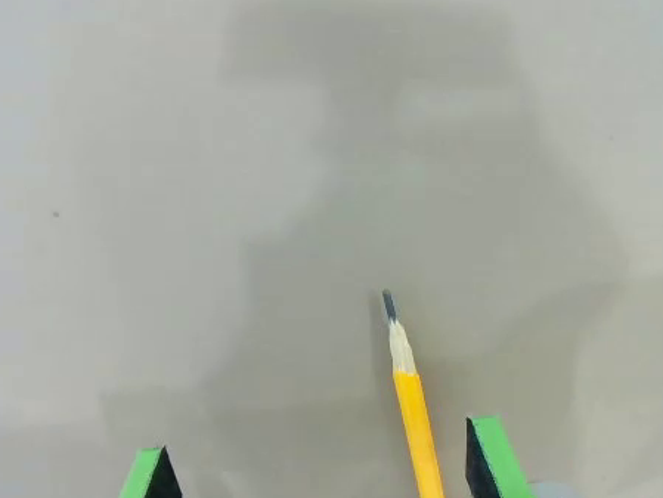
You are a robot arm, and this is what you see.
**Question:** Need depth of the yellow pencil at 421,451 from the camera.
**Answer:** It's roughly 16.0 centimetres from the lens.

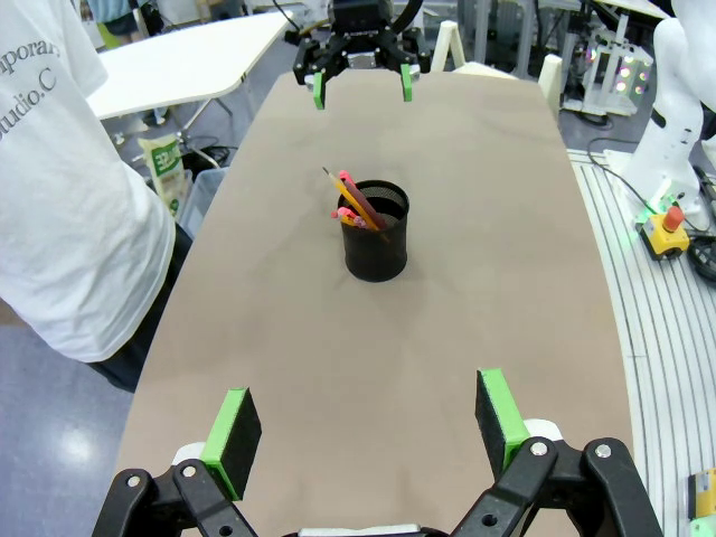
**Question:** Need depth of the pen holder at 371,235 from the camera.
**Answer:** It's roughly 44.5 centimetres from the lens.

